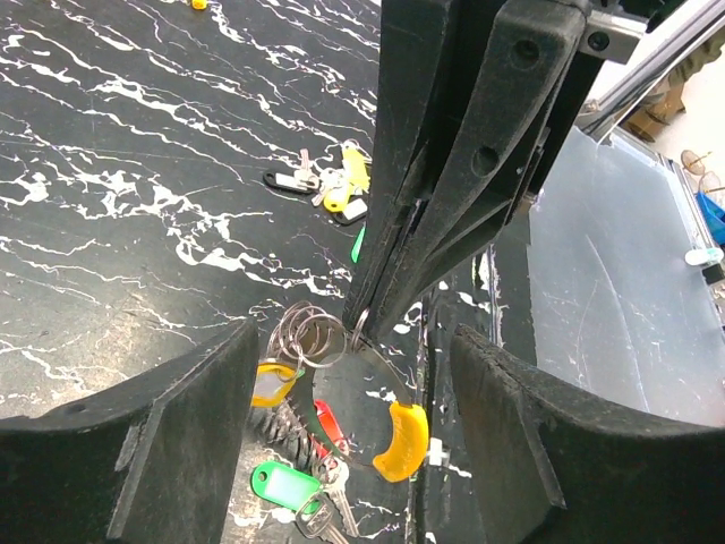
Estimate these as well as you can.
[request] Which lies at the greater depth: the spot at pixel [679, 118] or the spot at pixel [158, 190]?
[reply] I think the spot at pixel [679, 118].
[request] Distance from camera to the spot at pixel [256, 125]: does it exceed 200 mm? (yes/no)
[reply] yes
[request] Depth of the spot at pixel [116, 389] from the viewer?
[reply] I'd say 88 mm.
